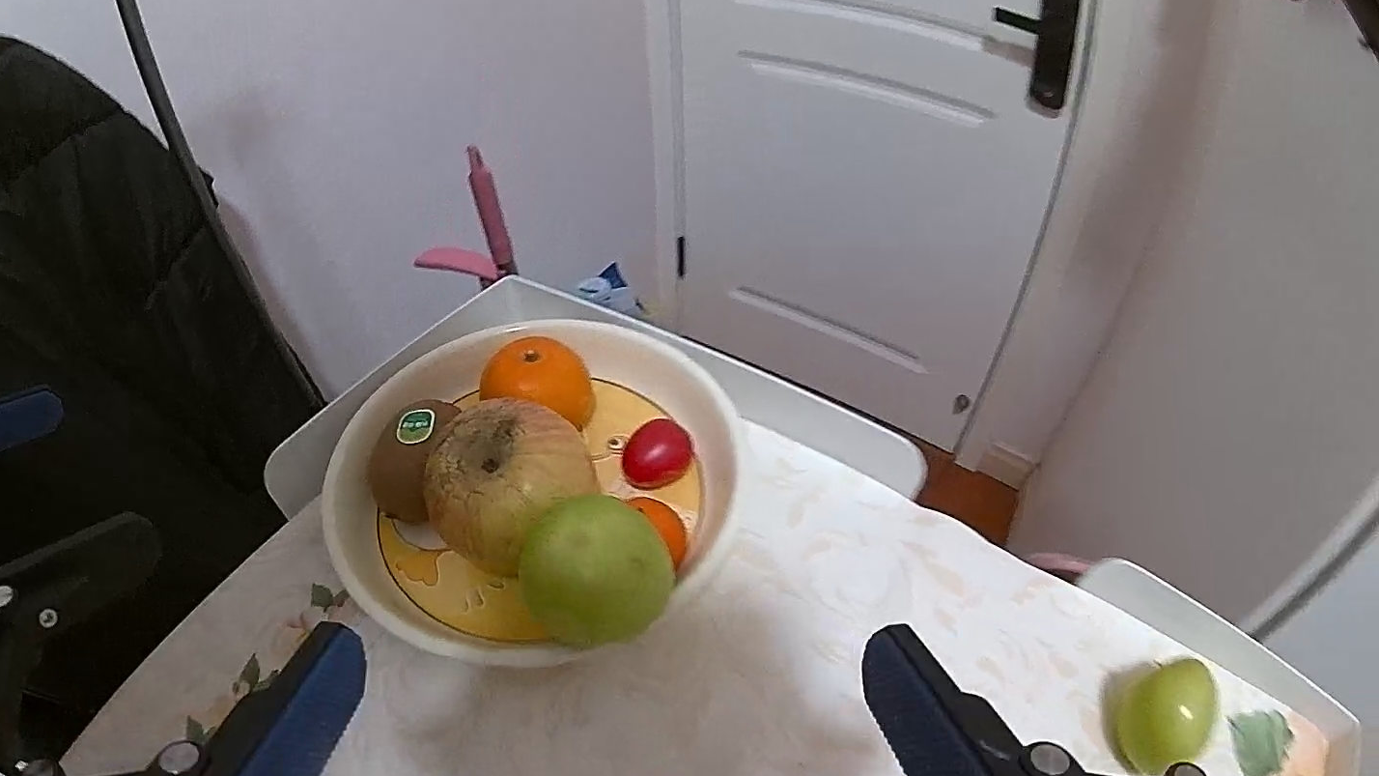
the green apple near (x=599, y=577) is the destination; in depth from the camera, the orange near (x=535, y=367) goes closer
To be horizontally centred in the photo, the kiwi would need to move right.
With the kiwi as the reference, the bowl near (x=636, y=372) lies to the right in the picture.
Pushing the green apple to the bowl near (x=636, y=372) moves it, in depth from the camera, farther
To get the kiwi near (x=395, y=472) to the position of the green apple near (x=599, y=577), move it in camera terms 9.4 centimetres right, 3.1 centimetres down and 7.8 centimetres back.
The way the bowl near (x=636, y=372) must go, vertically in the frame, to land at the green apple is down.
